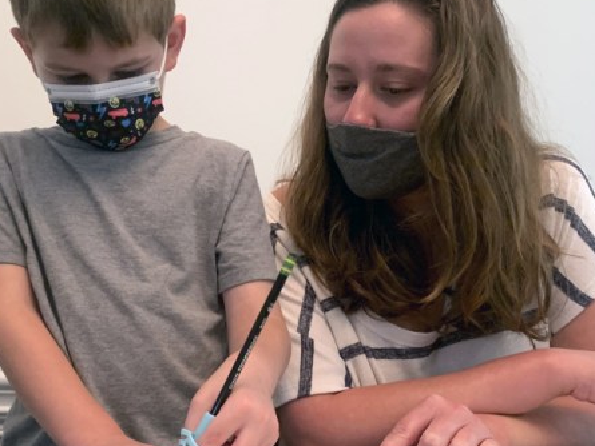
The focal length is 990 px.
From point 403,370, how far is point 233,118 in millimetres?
507

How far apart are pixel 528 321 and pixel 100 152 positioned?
493 mm

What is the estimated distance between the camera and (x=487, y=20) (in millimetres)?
1099

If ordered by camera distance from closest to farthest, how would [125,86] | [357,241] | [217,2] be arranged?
[125,86] < [357,241] < [217,2]

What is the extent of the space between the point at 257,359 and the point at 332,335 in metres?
0.24

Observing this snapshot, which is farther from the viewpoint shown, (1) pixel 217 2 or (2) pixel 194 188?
(1) pixel 217 2

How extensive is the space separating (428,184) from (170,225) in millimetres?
278

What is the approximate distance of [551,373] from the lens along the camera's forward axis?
0.96 meters

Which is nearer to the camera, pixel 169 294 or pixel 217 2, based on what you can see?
pixel 169 294

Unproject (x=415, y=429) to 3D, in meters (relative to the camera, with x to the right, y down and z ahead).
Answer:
(0.10, 0.17, 0.82)

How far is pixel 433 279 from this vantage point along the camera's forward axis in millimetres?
1109

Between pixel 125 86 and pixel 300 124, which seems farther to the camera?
pixel 300 124

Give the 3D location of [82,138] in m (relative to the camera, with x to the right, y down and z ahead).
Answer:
(-0.21, -0.08, 0.98)

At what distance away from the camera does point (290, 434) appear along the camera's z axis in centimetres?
102

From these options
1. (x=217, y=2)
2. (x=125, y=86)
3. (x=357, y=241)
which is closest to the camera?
(x=125, y=86)

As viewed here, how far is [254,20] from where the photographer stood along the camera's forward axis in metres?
1.48

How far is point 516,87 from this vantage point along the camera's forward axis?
45.0 inches

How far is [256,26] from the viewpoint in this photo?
1479mm

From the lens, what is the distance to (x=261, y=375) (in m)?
0.85

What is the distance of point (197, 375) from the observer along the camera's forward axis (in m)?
0.97

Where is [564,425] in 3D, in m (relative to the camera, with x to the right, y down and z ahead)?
(0.27, 0.21, 1.00)

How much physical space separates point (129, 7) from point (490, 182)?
418 mm

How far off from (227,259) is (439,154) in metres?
0.25
